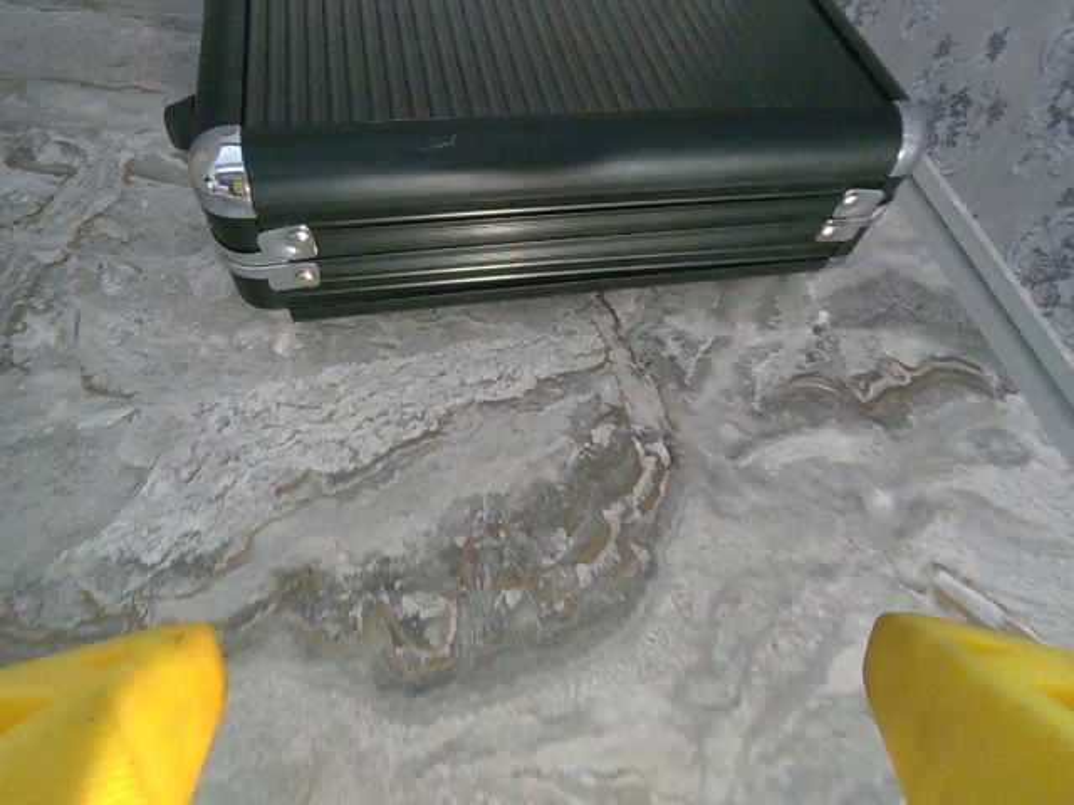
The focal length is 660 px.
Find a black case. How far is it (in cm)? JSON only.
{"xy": [393, 151], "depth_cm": 16.3}
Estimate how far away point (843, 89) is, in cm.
19.3
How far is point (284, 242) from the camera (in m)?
0.168
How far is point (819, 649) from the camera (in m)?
0.172
